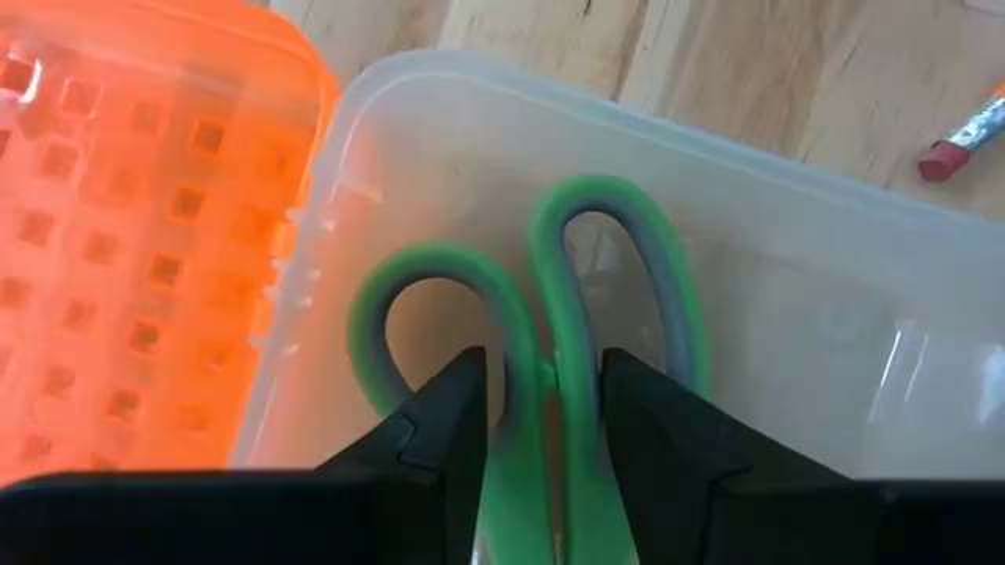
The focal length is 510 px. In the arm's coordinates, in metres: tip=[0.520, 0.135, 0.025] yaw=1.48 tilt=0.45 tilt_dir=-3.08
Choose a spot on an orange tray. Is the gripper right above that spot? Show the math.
Orange tray: pixel (168, 96)
Spot straight below the gripper: (552, 375)
Offset right in the picture ~ -0.092 m
Offset up in the picture ~ 0.066 m
Picture right, in the arm's axes = (cos(yaw), sin(yaw)) = (cos(1.48), sin(1.48)) = (0.091, 0.996)
Picture up, in the arm's axes = (-sin(yaw), cos(yaw)) = (-0.996, 0.091)
Move = offset right * picture right + offset up * picture up = -0.092 * (0.091, 0.996) + 0.066 * (-0.996, 0.091) = (-0.074, -0.086) m
Target = tip + move = (0.520, 0.135) + (-0.074, -0.086) = (0.446, 0.049) m
Length of the move = sqrt((-0.074)**2 + (-0.086)**2) = 0.113 m
Lined up (within 0.02 m)? 0.113 >= 0.02, so no
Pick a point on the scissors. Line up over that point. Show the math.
Scissors: pixel (514, 524)
Spot straight below the gripper: (552, 375)
Offset right in the picture ~ -0.007 m
Offset up in the picture ~ -0.029 m
Picture right, in the arm's axes = (cos(yaw), sin(yaw)) = (cos(1.48), sin(1.48)) = (0.091, 0.996)
Picture up, in the arm's axes = (-sin(yaw), cos(yaw)) = (-0.996, 0.091)
Move = offset right * picture right + offset up * picture up = -0.007 * (0.091, 0.996) + (-0.029) * (-0.996, 0.091) = (0.028, -0.010) m
Target = tip + move = (0.520, 0.135) + (0.028, -0.010) = (0.548, 0.125) m
Length of the move = sqrt(0.028**2 + (-0.010)**2) = 0.030 m
Lined up before the move (within 0.02 m)? 0.030 >= 0.02, so no
